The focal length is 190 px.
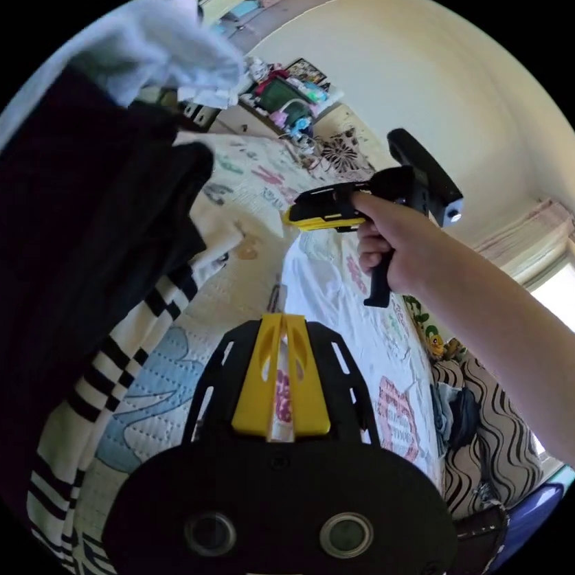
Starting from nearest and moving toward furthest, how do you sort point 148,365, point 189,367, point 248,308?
point 148,365
point 189,367
point 248,308

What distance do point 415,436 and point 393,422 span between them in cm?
17.0

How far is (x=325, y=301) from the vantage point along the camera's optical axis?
34.5 centimetres

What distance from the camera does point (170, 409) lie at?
10.8 cm

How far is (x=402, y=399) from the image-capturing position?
0.396 metres

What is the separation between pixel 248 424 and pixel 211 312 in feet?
0.458

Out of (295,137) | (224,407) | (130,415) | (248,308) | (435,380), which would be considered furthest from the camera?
(295,137)

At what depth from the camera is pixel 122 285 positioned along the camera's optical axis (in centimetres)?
7.0

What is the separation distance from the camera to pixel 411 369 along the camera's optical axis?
0.572m

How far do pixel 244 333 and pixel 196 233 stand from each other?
0.215 feet

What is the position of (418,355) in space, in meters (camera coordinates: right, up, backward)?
(0.661, -0.323, -0.802)

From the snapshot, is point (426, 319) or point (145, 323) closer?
point (145, 323)

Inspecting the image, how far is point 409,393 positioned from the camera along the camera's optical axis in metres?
0.456

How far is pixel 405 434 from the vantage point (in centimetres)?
32.2

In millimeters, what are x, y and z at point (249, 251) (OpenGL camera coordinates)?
(-52, 51, -264)

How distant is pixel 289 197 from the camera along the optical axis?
523 millimetres

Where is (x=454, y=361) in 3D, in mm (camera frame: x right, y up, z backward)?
(1248, -501, -1044)

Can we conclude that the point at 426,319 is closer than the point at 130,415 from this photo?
No

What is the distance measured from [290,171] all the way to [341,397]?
88.5 cm

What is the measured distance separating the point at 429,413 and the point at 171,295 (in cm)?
96.0

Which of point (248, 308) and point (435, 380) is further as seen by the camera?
point (435, 380)

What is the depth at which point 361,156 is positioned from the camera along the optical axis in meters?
1.413

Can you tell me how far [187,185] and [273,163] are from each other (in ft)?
2.394
